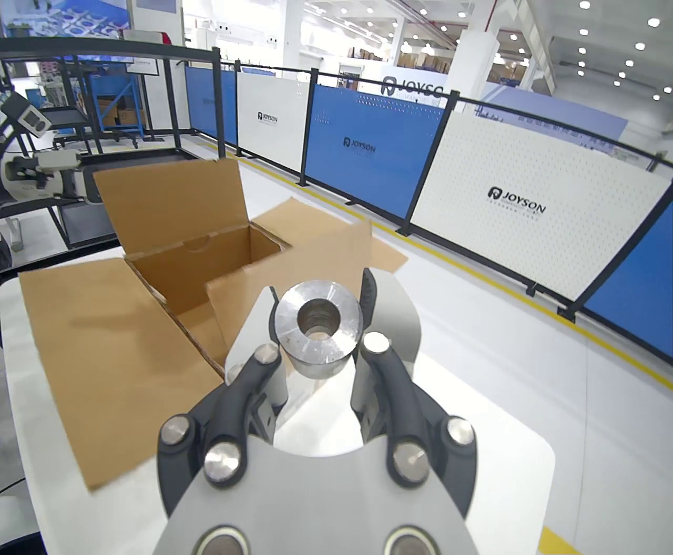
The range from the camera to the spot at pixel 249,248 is 53.8cm.
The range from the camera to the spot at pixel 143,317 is 29.5cm.
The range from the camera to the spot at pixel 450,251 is 233.9cm.
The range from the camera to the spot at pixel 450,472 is 6.3cm.
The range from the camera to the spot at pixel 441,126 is 200.6cm.
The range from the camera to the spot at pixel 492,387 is 124.6cm.
